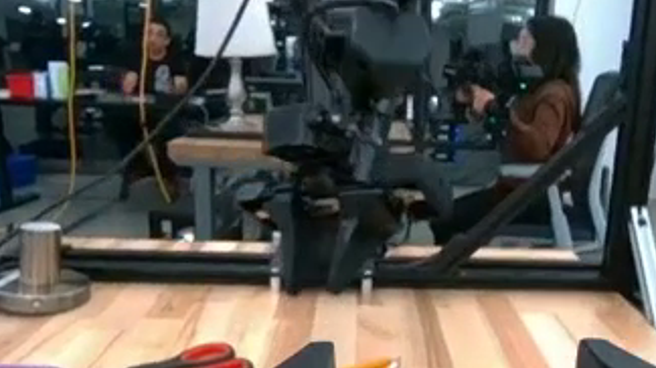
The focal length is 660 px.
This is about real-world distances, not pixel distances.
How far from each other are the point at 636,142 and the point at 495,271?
228 millimetres

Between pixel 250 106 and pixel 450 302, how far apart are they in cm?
192.3

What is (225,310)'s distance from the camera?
2.330ft

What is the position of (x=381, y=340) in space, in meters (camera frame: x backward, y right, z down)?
(-0.629, 0.053, 0.154)

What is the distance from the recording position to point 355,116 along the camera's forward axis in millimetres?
523

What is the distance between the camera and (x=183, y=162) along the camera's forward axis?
2111 millimetres

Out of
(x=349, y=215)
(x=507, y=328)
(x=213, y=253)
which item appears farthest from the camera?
(x=213, y=253)

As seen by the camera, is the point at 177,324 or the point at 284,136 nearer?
the point at 284,136

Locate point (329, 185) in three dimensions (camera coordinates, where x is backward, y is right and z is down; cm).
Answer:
(-52.5, 0.2, 0.2)

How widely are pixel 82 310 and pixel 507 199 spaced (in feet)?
1.588

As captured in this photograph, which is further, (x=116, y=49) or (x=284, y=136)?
(x=116, y=49)

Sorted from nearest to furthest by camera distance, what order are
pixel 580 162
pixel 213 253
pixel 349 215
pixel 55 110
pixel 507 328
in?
pixel 349 215 < pixel 507 328 < pixel 580 162 < pixel 213 253 < pixel 55 110

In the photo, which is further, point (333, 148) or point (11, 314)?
point (11, 314)

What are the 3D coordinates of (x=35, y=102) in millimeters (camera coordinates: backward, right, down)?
(-3982, -1640, -449)

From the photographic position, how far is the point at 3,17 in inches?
177.18

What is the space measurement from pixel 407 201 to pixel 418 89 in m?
0.088

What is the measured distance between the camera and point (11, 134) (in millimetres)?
4261

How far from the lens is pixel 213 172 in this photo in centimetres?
216.1

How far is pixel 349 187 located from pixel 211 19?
73.87 inches

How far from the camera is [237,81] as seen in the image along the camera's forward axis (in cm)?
231.4

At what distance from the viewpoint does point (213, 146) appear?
2.099 metres

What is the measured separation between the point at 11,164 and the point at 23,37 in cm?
83.8

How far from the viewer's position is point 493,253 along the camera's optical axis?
869 mm
